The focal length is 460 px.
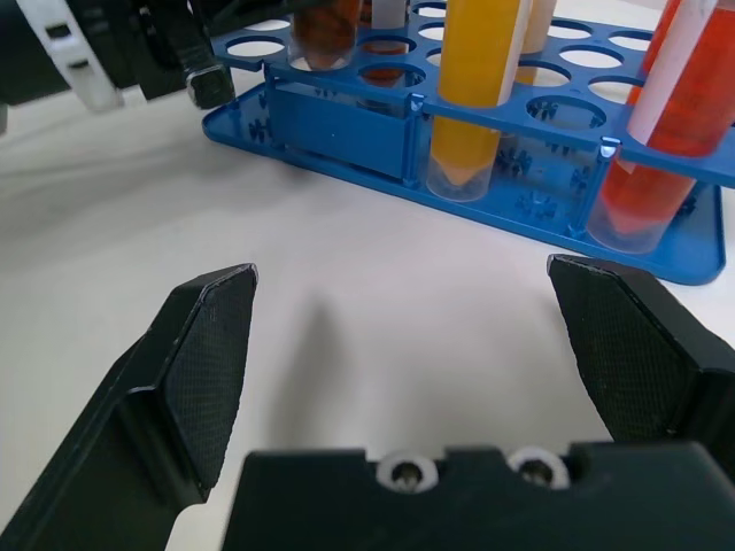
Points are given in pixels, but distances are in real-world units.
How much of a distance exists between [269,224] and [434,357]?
89mm

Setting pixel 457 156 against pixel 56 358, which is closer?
pixel 56 358

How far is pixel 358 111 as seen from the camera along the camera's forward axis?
183 mm

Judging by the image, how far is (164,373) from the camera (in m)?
0.062

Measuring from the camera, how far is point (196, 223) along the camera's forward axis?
18.5 centimetres

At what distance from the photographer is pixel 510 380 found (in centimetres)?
13.3

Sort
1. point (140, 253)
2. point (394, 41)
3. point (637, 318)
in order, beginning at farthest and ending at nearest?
point (394, 41) → point (140, 253) → point (637, 318)

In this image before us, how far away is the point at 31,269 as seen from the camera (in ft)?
0.541

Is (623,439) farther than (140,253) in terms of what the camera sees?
No

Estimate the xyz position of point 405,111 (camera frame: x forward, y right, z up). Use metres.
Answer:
(0.176, 0.016, 0.063)

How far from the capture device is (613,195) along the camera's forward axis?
0.164 m

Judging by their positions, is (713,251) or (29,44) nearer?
(29,44)

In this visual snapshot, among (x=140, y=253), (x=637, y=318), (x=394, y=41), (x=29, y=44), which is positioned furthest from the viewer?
(x=394, y=41)

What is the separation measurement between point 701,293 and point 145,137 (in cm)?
26.1

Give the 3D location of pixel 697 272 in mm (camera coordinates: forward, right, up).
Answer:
(166, 124, 1)

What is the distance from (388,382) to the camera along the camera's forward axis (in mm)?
134

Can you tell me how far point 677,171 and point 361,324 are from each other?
11.4 cm

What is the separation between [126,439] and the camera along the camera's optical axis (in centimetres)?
6.0

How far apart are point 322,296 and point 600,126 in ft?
0.378

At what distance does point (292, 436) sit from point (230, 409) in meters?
0.042

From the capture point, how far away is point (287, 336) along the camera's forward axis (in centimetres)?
14.5

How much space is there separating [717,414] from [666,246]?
13.9cm

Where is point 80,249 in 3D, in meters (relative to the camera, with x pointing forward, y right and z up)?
(0.173, -0.109, 0.010)
